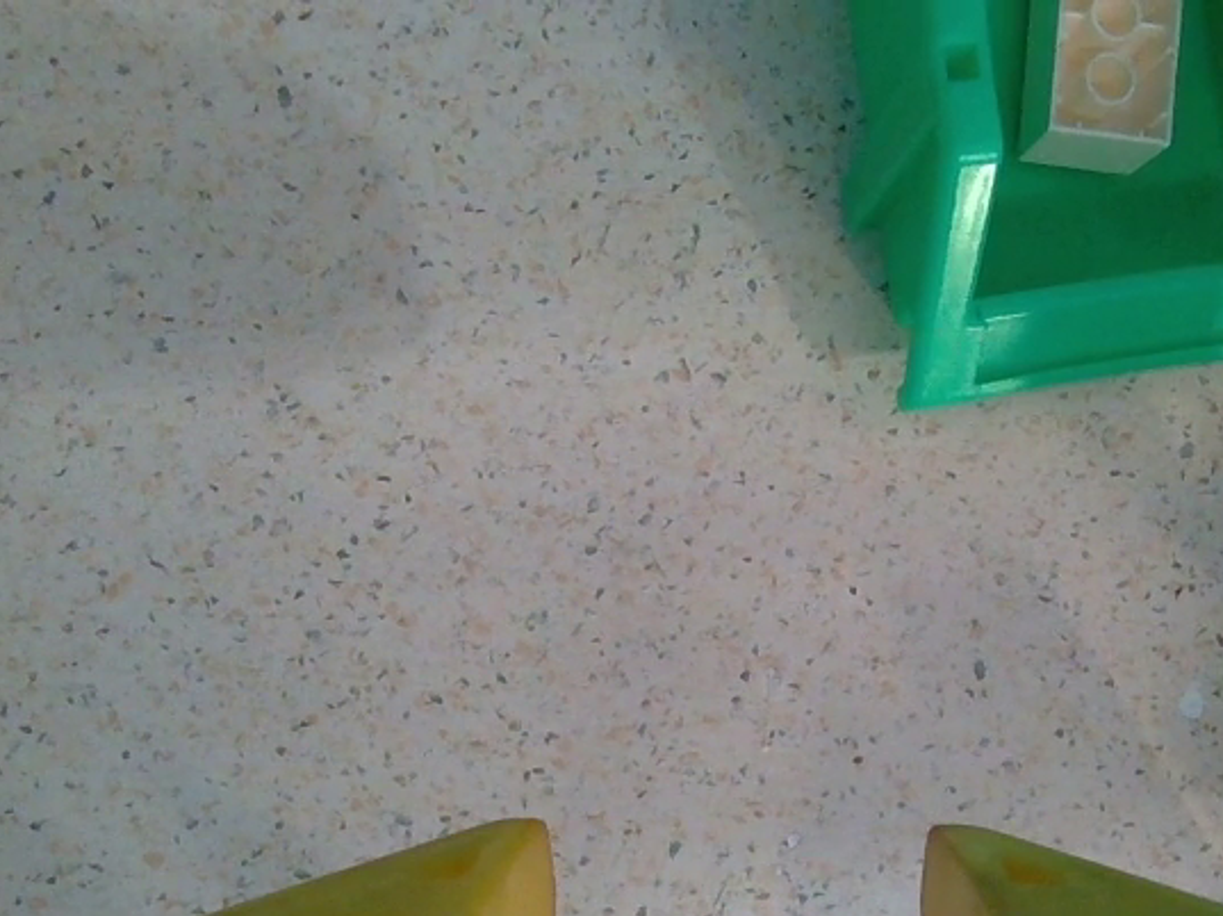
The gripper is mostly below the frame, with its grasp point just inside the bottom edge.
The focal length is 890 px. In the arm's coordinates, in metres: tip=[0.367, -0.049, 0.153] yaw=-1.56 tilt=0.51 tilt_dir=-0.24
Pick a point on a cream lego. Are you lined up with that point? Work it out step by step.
Cream lego: at (1105, 80)
Spot straight below the gripper: (666, 685)
Offset right in the picture ≈ 0.107 m
Offset up in the picture ≈ 0.153 m
Picture right, in the arm's axes = (cos(yaw), sin(yaw)) = (cos(-1.56), sin(-1.56)) = (0.011, -1.000)
Picture up, in the arm's axes = (-sin(yaw), cos(yaw)) = (1.000, 0.011)
Move = offset right · picture right + offset up · picture up = 0.107 · (0.011, -1.000) + 0.153 · (1.000, 0.011) = (0.154, -0.105) m
Target = tip + move = (0.367, -0.049) + (0.154, -0.105) = (0.521, -0.154) m
Length of the move = √(0.154² + (-0.105)²) = 0.186 m
Lined up (within 0.02 m)? 0.186 ≥ 0.02, so no
